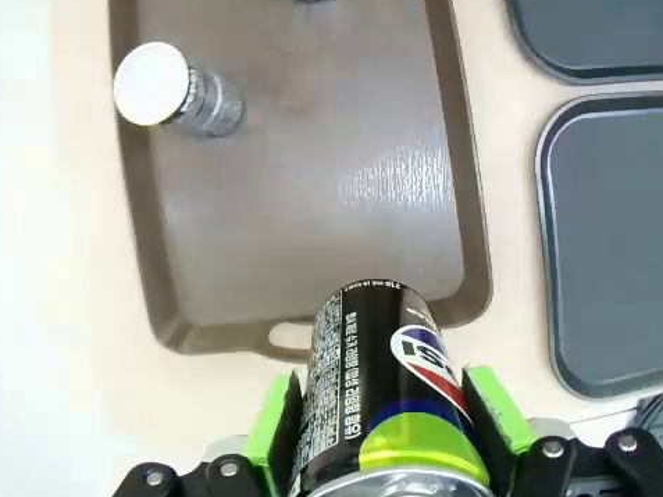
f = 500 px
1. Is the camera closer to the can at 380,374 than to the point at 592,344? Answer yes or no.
Yes.
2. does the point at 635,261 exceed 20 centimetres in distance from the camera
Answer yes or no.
Yes.
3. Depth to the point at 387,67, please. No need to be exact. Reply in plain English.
The distance from the camera to the point at 387,67 is 38 centimetres.
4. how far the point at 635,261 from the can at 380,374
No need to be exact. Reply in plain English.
Straight-line distance, the point at 635,261 to the can at 380,374: 36 centimetres.
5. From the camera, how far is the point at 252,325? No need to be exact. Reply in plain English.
The distance between the lens and the point at 252,325 is 42 centimetres.
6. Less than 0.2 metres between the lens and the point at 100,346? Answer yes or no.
No.
